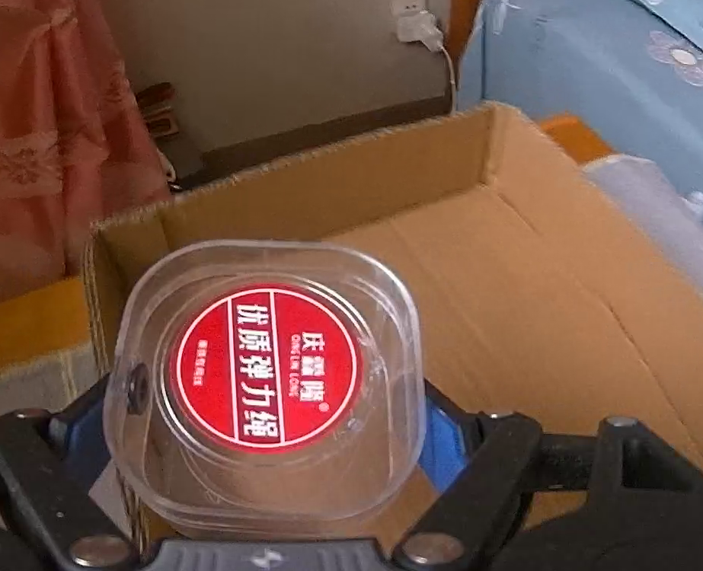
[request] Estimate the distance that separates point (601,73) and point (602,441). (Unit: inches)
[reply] My estimate is 31.0 inches.
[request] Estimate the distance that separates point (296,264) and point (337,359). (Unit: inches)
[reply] My estimate is 1.1 inches.
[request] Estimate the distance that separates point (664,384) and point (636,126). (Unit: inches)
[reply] My estimate is 22.7 inches.
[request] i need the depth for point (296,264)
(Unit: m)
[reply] 0.139 meters.
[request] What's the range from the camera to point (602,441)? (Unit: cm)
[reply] Close to 9.1 centimeters.
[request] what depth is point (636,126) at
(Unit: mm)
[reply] 702 millimeters, roughly.
